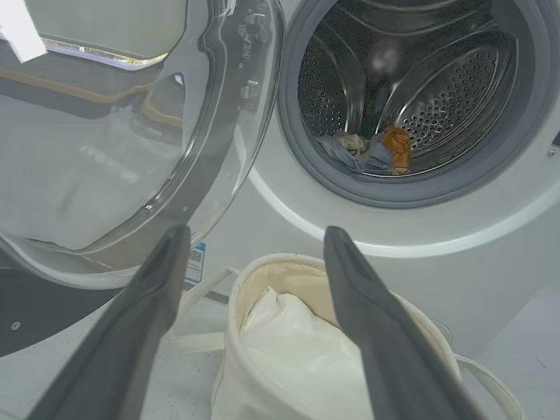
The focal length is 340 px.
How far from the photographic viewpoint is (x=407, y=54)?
72.2cm

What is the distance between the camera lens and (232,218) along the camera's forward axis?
1.899 ft

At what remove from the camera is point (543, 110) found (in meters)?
0.408

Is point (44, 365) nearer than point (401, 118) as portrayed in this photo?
Yes

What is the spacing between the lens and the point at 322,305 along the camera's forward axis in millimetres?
578

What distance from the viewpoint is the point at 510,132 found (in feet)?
1.424

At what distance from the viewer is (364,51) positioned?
2.397 ft

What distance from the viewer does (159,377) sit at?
1.801 ft

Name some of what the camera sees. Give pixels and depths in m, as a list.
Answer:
- clothes (378,151): 0.591 m
- cream basket (268,412): 0.370 m
- washing machine (522,226): 0.476 m

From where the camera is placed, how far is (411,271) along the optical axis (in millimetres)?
555

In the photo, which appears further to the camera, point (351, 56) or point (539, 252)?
point (351, 56)

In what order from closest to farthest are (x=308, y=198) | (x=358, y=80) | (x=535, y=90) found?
(x=535, y=90)
(x=308, y=198)
(x=358, y=80)

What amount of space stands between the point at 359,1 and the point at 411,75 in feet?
0.645

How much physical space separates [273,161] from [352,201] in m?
0.140

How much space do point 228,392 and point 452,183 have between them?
15.95 inches

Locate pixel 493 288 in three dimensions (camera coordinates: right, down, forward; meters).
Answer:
(0.331, 0.123, 0.541)

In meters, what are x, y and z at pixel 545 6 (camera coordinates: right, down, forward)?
(0.284, -0.218, 0.353)

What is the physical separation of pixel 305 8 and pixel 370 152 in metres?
0.272
